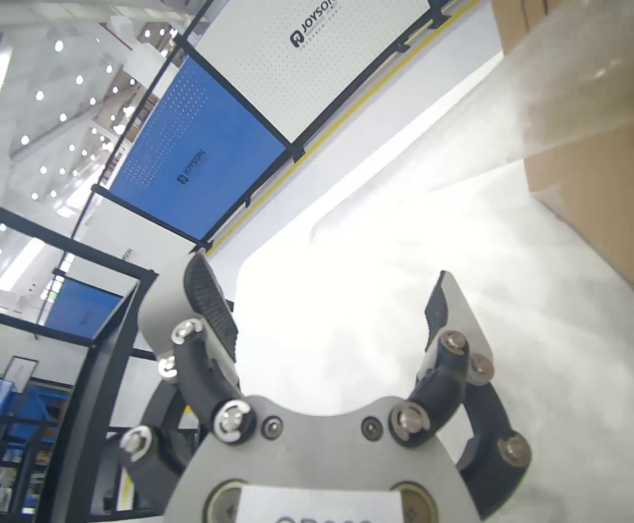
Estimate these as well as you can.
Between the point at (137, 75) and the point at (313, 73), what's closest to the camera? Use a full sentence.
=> Depth-wise, of the point at (137, 75) and the point at (313, 73), the nearer is the point at (313, 73).
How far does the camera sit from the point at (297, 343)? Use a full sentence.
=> From the look of it, the point at (297, 343) is 26 cm from the camera.
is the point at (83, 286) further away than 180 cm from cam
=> yes
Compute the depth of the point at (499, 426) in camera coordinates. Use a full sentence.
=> The camera sees the point at (499, 426) at a depth of 7 cm.
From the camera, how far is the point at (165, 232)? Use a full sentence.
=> In camera coordinates, the point at (165, 232) has a depth of 241 cm.
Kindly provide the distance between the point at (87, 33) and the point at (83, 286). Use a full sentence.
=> As the crow flies, the point at (87, 33) to the point at (83, 286) is 318 cm.
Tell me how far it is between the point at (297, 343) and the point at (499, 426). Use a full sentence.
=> As the crow flies, the point at (297, 343) to the point at (499, 426) is 21 cm.
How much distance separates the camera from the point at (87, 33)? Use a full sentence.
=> In camera coordinates, the point at (87, 33) has a depth of 257 cm.
